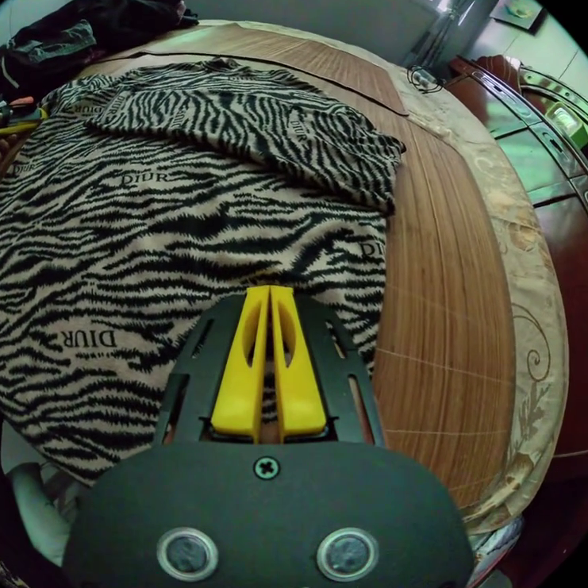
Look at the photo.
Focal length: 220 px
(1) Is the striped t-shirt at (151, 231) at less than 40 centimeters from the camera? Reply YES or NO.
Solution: YES
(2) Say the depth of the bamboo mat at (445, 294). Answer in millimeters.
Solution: about 246 millimeters
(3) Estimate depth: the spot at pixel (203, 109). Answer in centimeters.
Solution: about 23.8 centimeters
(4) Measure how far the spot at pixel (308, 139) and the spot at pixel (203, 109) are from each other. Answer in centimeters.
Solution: about 15.8 centimeters
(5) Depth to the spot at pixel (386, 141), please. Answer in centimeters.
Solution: about 28.3 centimeters
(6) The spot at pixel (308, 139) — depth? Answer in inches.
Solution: about 10.2 inches
